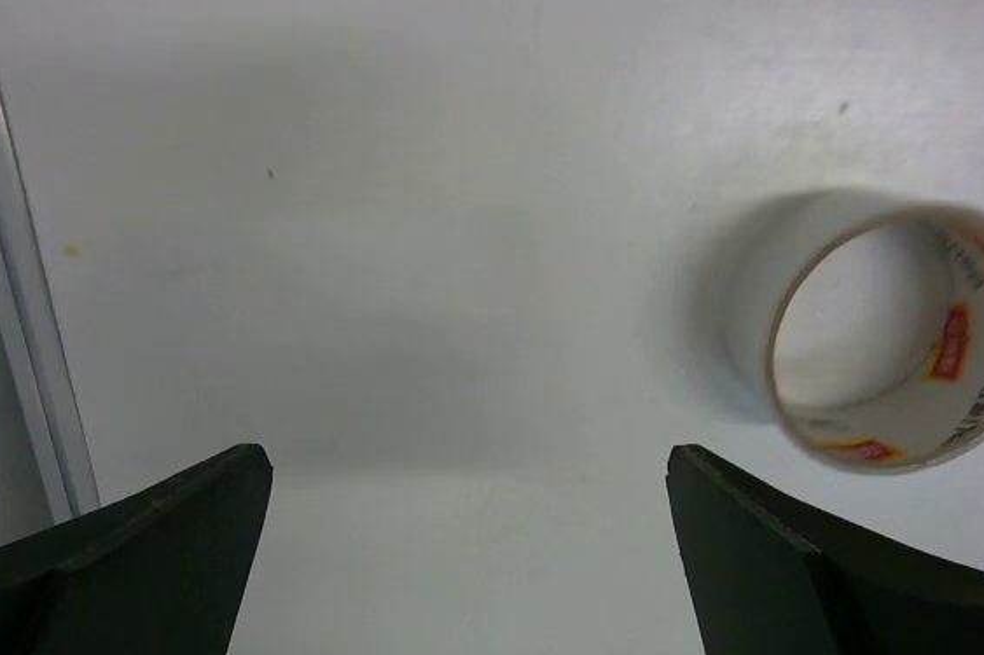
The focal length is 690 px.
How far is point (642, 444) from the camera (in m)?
0.264
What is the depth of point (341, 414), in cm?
26.7
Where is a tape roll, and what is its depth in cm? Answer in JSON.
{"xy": [967, 379], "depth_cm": 22.1}
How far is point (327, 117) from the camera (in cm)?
22.8
